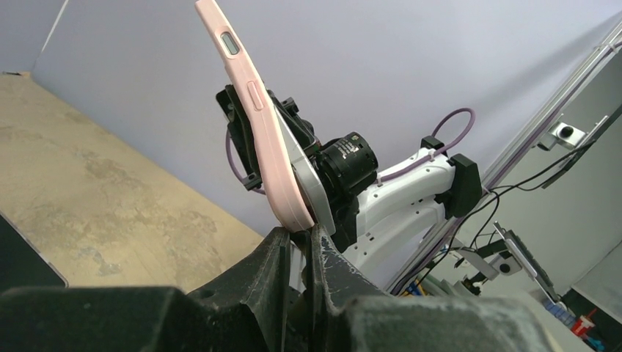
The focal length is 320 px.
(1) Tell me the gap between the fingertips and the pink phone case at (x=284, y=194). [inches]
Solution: 0.8 inches.
